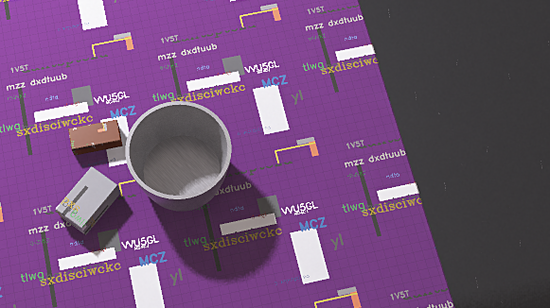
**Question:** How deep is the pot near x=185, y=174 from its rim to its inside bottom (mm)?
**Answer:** 64

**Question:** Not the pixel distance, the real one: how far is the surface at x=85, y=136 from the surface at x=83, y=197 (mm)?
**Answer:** 77

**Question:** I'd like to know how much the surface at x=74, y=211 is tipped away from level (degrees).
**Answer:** 0

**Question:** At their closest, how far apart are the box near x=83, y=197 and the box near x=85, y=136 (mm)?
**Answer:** 28

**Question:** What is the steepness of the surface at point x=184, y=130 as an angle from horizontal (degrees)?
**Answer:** 79

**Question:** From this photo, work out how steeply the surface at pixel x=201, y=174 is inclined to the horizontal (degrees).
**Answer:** 0

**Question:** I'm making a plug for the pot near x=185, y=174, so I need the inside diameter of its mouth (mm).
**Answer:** 104

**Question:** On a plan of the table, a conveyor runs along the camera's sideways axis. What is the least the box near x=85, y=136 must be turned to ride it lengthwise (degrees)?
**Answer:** 13

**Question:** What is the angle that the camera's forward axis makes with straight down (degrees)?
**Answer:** 23

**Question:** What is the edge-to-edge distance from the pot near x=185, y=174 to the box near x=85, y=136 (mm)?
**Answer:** 26

